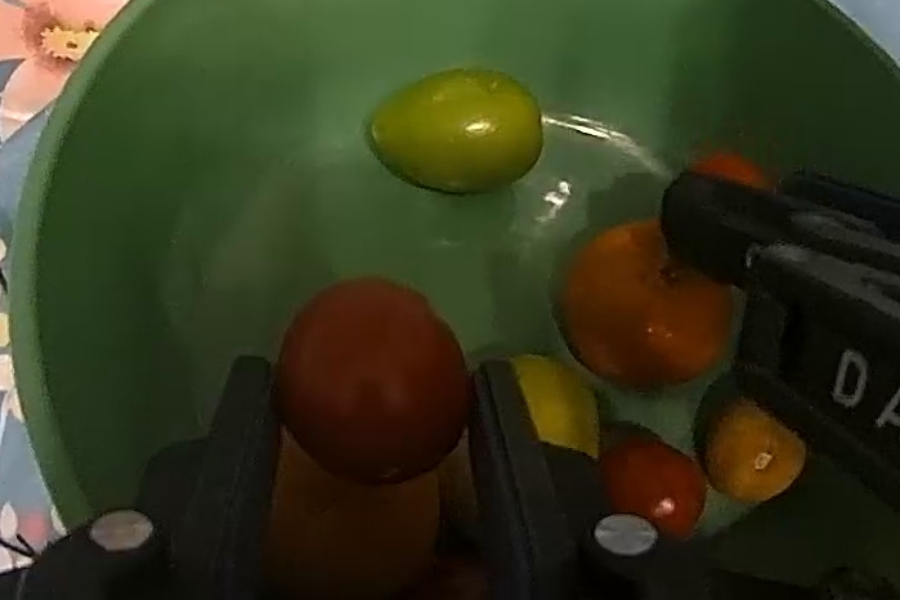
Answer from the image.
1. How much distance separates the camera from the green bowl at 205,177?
Roughly 0.191 m
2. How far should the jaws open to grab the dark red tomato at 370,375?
Roughly 0.030 m
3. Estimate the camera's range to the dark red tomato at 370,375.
Roughly 0.108 m
